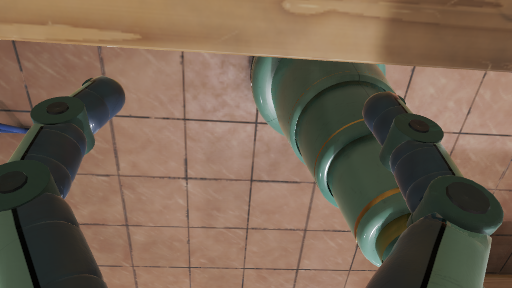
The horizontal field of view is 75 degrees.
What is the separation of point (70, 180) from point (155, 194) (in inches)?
62.03

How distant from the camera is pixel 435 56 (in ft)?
1.332

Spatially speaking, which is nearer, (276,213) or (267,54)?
(267,54)

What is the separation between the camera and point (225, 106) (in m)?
1.354

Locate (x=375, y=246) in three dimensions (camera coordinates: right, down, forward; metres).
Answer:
(0.195, 0.167, 0.541)

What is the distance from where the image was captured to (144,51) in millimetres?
1231

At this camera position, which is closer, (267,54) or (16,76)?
(267,54)

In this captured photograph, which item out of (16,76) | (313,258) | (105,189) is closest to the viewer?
(16,76)

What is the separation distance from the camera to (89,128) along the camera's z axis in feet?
0.253

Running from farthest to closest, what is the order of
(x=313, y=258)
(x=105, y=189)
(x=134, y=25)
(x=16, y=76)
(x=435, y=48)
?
(x=313, y=258), (x=105, y=189), (x=16, y=76), (x=435, y=48), (x=134, y=25)

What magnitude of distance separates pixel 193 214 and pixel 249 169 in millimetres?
379

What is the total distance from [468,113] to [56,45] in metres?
1.662

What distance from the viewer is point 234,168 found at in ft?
4.947

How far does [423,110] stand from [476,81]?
224 mm

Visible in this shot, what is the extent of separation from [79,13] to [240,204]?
1327 millimetres

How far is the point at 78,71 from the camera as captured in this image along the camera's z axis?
1258 mm

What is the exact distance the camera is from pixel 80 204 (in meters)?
1.573

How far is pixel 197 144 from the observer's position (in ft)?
4.717

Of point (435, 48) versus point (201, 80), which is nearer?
point (435, 48)

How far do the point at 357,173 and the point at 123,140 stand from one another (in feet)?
3.634

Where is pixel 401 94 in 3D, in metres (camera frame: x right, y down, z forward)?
(0.595, -0.203, 1.359)

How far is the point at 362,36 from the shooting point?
1.281 ft

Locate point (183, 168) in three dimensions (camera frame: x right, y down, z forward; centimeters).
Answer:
(-32.7, 11.0, 149.6)
